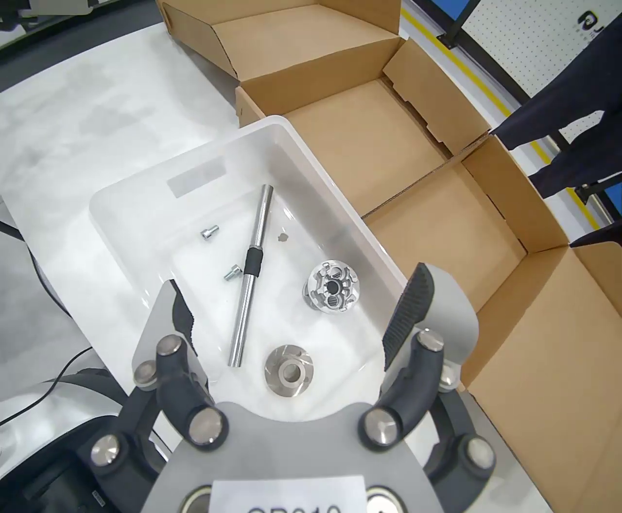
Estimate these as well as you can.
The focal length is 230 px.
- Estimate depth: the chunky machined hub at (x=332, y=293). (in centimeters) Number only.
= 25.0
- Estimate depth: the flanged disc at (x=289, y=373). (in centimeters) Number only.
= 26.0
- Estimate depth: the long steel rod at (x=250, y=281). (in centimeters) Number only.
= 27.1
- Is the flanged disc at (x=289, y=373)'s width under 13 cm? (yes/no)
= Yes.
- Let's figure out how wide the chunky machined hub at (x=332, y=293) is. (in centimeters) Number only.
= 5.8
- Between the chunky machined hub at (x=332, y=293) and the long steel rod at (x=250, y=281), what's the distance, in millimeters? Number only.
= 95
